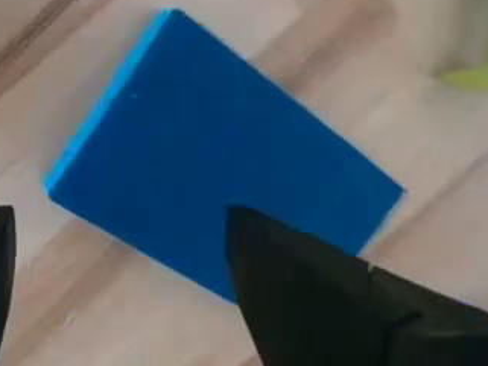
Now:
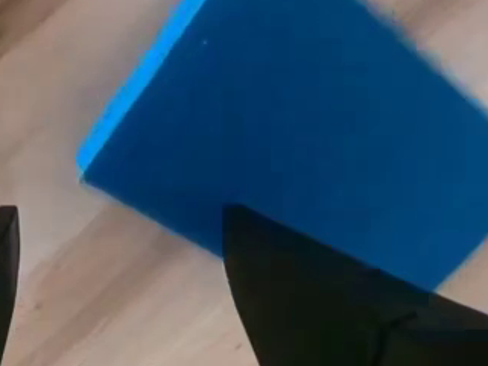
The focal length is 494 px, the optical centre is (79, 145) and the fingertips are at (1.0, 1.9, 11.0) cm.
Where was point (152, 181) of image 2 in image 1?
[101, 199]
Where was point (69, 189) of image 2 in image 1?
[38, 207]
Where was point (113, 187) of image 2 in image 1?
[74, 204]
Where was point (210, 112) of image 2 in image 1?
[141, 148]
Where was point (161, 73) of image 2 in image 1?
[109, 116]
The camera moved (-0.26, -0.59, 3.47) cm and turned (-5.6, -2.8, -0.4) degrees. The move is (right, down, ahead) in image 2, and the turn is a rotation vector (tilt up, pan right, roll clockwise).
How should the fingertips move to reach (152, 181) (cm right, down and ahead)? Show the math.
Same point in image 1: (101, 199)
Lens distortion: small
Without the rotation = (101, 199) rotated by (5.6, 2.8, 0.4) degrees = (125, 151)
Parallax in y = 151 - 181 = -30 px
Pixels from centre = 151 - 145 = 6 px
Depth = (focal length · move down - pixels from centre · move ahead) / parallax = (494 · (-0.59) - 6 · 3.47) / (-30) = (-291.46 - 20.82) / (-30) = -312.28 / (-30) = 10.4 cm
Right of the camera = (x - centre x) · depth / focal length = (152 - 79) · 10.4 / 494 = 1.5 cm
Down from the camera = (y - centre y) · depth / focal length = (181 - 145) · 10.4 / 494 = 0.8 cm
From the fingertips = (right, down, depth) - fingertips = (1.5, 0.8, 10.4) - (1.0, 1.9, 11.0) = (0.5, -1.1, -0.6) cm
If I closed now, would that point be between the fingertips? maybe
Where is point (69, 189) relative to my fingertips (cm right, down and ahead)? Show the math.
Same point in image 1: (38, 207)
Lens distortion: small
Without the rotation = (38, 207) rotated by (5.6, 2.8, 0.4) degrees = (62, 158)
Parallax in y = 158 - 189 = -31 px
Pixels from centre = 158 - 145 = 13 px
Depth = (focal length · move down - pixels from centre · move ahead) / parallax = (494 · (-0.59) - 13 · 3.47) / (-31) = (-291.46 - 45.11) / (-31) = -336.57 / (-31) = 10.9 cm
Right of the camera = (x - centre x) · depth / focal length = (69 - 79) · 10.9 / 494 = -0.2 cm
Down from the camera = (y - centre y) · depth / focal length = (189 - 145) · 10.9 / 494 = 1.0 cm
From the fingertips = (right, down, depth) - fingertips = (-0.2, 1.0, 10.9) - (1.0, 1.9, 11.0) = (-1.2, -0.9, -0.1) cm
If I closed now, would that point be between the fingertips? yes
